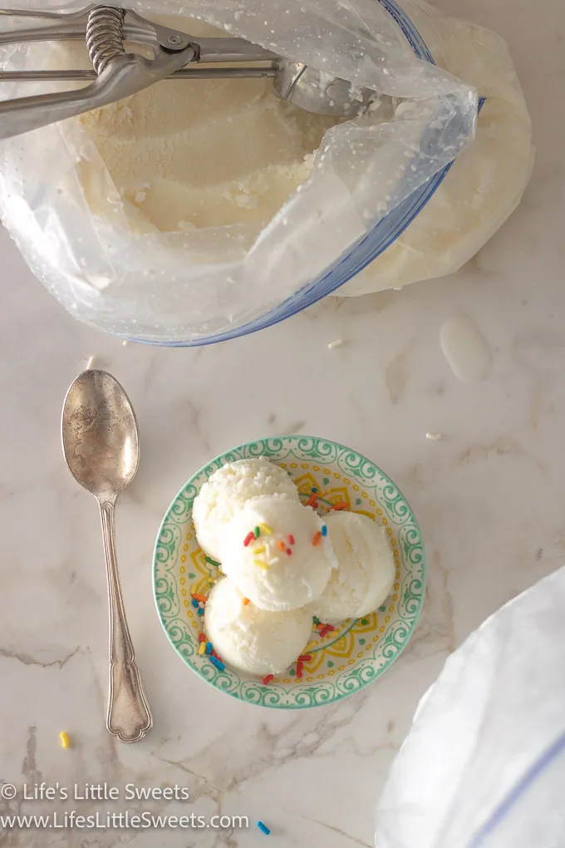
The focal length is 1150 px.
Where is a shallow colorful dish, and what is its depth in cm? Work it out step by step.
Pixel: (346, 639)
Endpoints: (176, 649), (410, 510)
Size in pixels = sqrt((410 - 176)^2 + (649 - 510)^2) = 272 px
Actual size: about 11.5 cm
Depth = focal length * actual size / size in pixels = 1150 * 11.5 / 272 = 48.6 cm
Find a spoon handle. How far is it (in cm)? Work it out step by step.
Pixel: (122, 653)
Endpoints: (105, 504), (132, 741)
Size in pixels = sqrt((132 - 105)^2 + (741 - 504)^2) = 239 px
Actual size: about 10.3 cm
Depth = focal length * actual size / size in pixels = 1150 * 10.3 / 239 = 49.6 cm
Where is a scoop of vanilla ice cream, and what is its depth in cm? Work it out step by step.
Pixel: (277, 553)
Endpoints: (240, 510), (316, 597)
Size in pixels = sqrt((316 - 240)^2 + (597 - 510)^2) = 116 px
Actual size: about 4.6 cm
Depth = focal length * actual size / size in pixels = 1150 * 4.6 / 116 = 45.6 cm
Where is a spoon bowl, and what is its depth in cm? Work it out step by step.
Pixel: (100, 434)
Endpoints: (92, 370), (110, 499)
Size in pixels = sqrt((110 - 92)^2 + (499 - 370)^2) = 130 px
Actual size: about 5.7 cm
Depth = focal length * actual size / size in pixels = 1150 * 5.7 / 130 = 50.4 cm
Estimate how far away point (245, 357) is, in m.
0.519
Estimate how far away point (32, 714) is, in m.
0.501
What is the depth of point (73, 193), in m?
0.447
